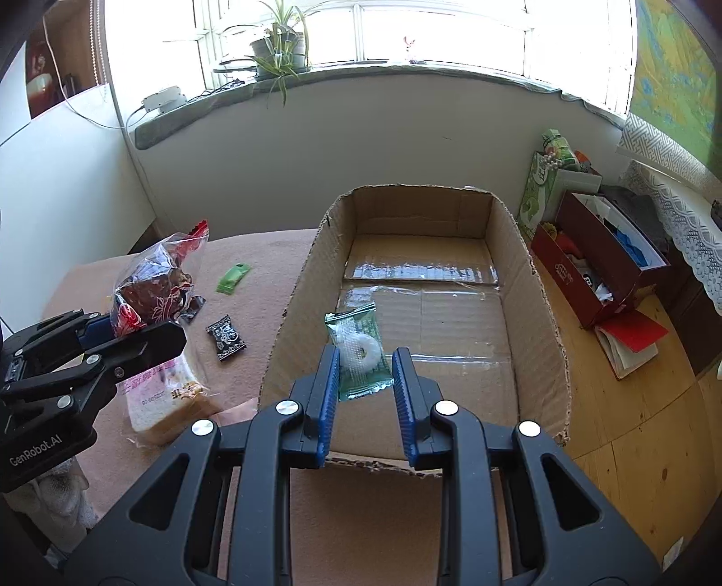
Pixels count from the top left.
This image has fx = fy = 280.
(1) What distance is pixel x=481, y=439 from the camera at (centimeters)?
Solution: 6.3
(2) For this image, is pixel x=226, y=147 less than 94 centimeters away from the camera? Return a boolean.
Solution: true
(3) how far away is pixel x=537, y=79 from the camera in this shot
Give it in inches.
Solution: 37.7
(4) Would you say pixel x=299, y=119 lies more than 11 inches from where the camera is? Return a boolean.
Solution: true
